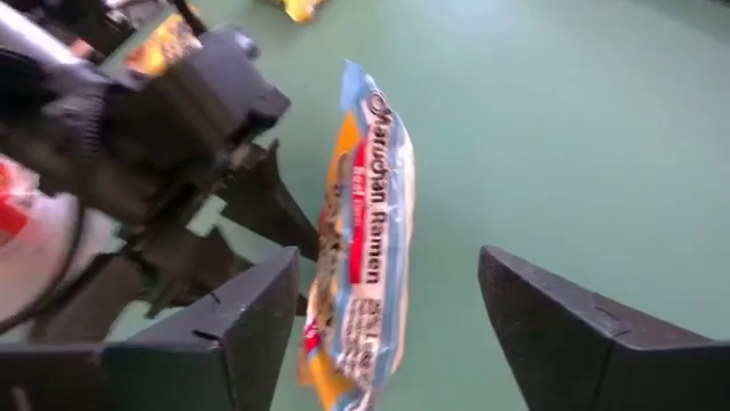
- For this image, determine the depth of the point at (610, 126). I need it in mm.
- 200 mm
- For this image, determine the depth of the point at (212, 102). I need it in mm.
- 140 mm
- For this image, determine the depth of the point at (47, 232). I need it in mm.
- 334 mm
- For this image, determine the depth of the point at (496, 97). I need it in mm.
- 237 mm
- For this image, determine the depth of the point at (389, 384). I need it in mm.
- 199 mm
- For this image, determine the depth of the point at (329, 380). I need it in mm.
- 135 mm
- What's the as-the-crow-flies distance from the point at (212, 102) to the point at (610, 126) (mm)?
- 201 mm
